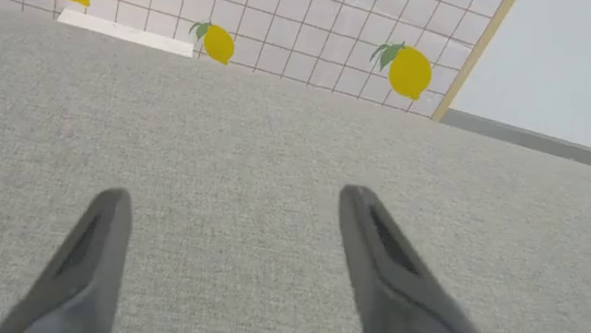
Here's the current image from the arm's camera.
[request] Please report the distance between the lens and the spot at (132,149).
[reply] 26 cm
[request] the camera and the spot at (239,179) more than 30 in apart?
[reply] no
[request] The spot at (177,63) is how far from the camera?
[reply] 36 cm
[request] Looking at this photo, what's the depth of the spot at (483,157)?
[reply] 40 cm
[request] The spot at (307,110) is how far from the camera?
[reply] 36 cm
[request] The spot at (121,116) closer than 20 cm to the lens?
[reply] no
